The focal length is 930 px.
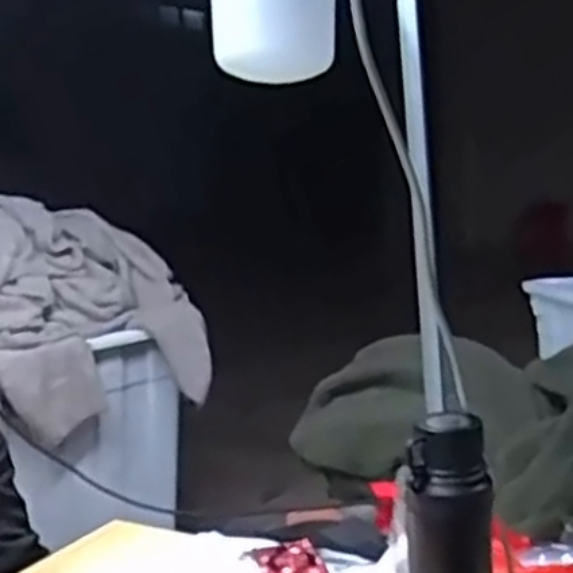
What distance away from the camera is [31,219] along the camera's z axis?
6.981ft

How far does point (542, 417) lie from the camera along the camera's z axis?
54.11 inches

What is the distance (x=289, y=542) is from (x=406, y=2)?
63.8 cm

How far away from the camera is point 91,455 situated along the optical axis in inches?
83.61

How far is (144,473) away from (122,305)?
402 millimetres

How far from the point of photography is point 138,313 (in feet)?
6.903

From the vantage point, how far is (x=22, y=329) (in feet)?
6.457

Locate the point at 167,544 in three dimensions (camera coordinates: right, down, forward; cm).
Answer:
(-14.8, 32.4, 118.1)

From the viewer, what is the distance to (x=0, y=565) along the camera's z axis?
3.819 feet

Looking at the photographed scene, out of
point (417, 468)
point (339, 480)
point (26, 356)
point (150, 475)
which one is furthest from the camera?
point (150, 475)

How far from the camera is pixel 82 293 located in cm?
208.0

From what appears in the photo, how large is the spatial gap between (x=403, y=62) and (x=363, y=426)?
0.673 metres

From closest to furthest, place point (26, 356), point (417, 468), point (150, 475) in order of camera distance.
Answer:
point (417, 468) → point (26, 356) → point (150, 475)

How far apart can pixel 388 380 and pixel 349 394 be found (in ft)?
0.248

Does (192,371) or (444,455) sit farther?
(192,371)

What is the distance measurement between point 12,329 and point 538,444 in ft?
3.649

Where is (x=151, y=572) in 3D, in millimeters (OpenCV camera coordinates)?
(-158, 336, 1106)

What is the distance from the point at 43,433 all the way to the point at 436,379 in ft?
3.822

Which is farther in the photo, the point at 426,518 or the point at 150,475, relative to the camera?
the point at 150,475

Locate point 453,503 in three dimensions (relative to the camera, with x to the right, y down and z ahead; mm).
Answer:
(154, 200, 848)

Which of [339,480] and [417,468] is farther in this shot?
[339,480]

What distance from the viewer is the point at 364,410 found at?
4.881 ft

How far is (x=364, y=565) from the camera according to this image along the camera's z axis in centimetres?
106.7
